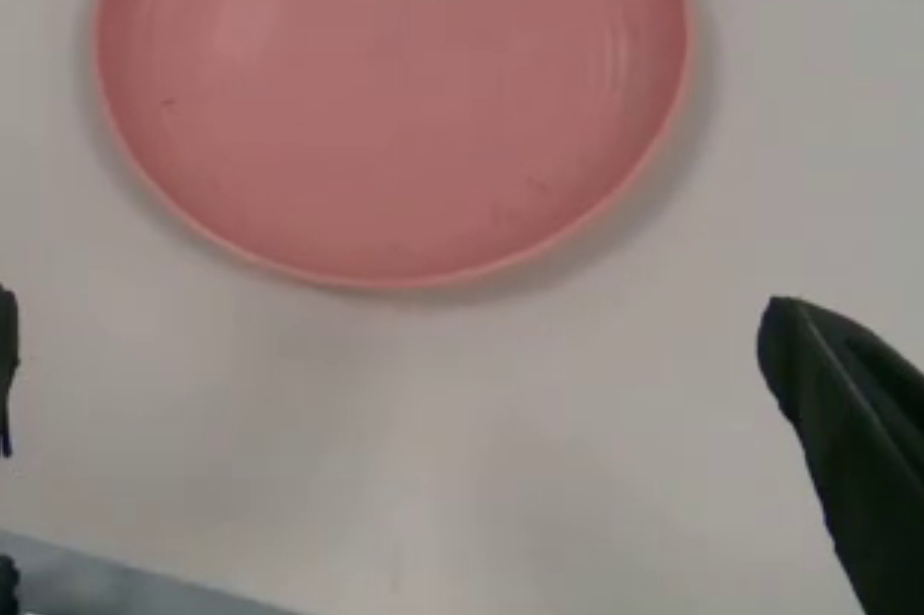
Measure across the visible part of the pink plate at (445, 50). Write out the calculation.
Actual span ≈ 17.9 cm
Edge pixels: (99, 50), (690, 50)
Apparent span = 690 - 99 = 591 px
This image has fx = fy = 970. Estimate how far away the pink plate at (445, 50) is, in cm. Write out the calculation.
Distance = focal length * actual span / apparent span = 970 * 17.9 / 591 = 29.4 cm
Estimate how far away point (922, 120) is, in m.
0.297
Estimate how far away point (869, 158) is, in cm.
29.3
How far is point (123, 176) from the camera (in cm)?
29.7
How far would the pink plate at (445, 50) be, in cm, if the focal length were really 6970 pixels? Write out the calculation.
Distance = focal length * actual span / apparent span = 6970 * 17.9 / 591 = 211.1 cm
